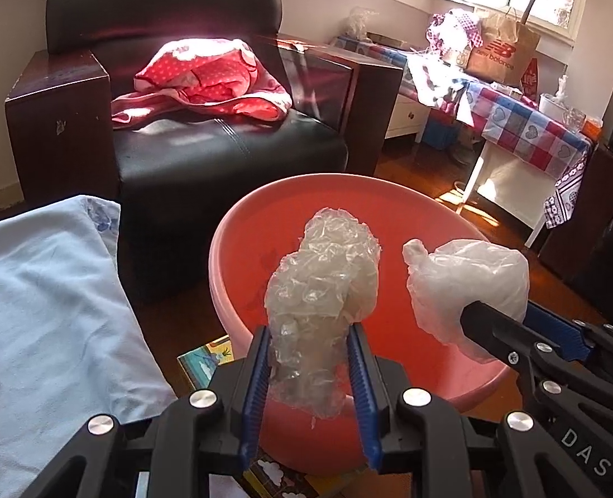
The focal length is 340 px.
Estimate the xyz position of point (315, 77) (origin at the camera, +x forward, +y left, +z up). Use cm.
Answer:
(83.7, -2.3, 45.6)

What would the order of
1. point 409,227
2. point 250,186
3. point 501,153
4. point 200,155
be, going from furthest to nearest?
point 501,153
point 250,186
point 200,155
point 409,227

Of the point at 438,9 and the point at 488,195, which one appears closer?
the point at 488,195

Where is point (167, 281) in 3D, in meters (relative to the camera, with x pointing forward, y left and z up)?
(0.732, 0.313, -0.072)

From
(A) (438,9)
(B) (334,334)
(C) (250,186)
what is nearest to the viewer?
(B) (334,334)

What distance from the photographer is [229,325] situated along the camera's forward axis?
0.168 m

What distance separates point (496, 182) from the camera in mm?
1290

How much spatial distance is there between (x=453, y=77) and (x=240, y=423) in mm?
1491

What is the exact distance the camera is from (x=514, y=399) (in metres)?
0.685

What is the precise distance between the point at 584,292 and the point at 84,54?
5.885 ft

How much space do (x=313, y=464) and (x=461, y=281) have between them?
22.8cm

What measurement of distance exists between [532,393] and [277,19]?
4.204 feet

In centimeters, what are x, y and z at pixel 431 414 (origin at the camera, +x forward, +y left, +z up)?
(6.8, -2.8, -3.8)

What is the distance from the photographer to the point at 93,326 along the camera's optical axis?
7.08 inches

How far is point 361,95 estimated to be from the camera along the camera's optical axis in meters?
0.777

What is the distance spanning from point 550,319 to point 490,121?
4.241ft

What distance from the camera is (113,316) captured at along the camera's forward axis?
0.191 meters

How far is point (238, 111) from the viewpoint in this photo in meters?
0.781

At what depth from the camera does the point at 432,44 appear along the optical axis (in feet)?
4.502

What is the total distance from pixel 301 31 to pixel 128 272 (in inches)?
53.39

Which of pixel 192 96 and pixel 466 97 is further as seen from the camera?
pixel 466 97

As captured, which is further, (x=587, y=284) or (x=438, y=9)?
(x=438, y=9)

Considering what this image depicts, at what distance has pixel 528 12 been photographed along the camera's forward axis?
119.6 cm
